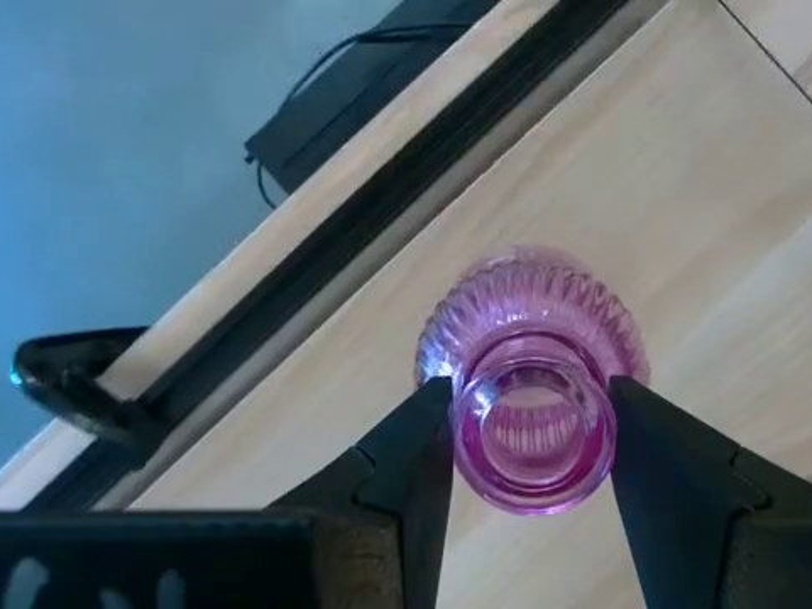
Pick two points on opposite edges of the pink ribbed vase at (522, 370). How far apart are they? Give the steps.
Real span ≈ 5.0 cm
Edge pixels: (447, 295), (611, 459)
Span in pixels = √((611 − 447)² + (459 − 295)²) = 232 px
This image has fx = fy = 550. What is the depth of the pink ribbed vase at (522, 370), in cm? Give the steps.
Distance from the camera = focal length × real span ÷ span in pixels = 550 × 5.0 ÷ 232 = 11.9 cm
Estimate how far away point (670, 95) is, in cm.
23.2
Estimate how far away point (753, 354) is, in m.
0.238
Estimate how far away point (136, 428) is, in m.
0.243
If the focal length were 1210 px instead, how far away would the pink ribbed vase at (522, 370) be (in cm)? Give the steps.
Distance from the camera = focal length × real span ÷ span in pixels = 1210 × 5.0 ÷ 232 = 26.1 cm
